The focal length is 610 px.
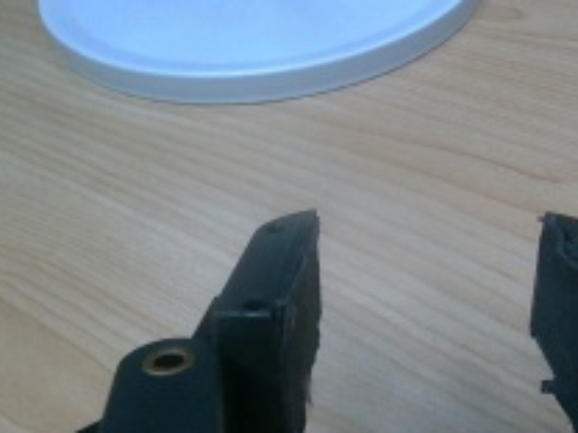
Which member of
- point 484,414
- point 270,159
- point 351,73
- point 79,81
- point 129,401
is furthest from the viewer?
point 79,81

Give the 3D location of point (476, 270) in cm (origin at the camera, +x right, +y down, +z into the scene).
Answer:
(5.3, 1.5, 16.4)

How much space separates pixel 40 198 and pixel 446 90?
0.147 m

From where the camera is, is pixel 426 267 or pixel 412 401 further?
pixel 426 267

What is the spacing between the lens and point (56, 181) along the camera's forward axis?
0.217 meters

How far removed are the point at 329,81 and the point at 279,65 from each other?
0.064 feet

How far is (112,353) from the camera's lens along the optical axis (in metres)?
0.164

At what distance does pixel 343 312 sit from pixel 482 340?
0.037 metres

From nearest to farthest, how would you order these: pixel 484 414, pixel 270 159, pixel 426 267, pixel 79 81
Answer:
pixel 484 414 → pixel 426 267 → pixel 270 159 → pixel 79 81

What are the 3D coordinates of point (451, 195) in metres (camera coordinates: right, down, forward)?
(0.051, -0.007, 0.185)

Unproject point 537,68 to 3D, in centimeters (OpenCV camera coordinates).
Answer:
(9.6, -5.8, 22.5)

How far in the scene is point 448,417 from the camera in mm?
136

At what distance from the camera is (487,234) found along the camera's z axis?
0.566 feet

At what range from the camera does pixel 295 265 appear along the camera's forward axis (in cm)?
8.5

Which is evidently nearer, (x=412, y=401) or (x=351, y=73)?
(x=412, y=401)

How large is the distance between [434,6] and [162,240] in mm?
147

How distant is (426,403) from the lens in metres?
0.140

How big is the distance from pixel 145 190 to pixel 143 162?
1.5cm

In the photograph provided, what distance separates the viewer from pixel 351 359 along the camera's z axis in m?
0.151

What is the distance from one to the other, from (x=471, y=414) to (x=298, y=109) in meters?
0.131

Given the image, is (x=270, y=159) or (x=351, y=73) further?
(x=351, y=73)

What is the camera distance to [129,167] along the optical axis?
21.6 centimetres

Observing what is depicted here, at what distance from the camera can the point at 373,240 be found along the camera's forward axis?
0.177 metres
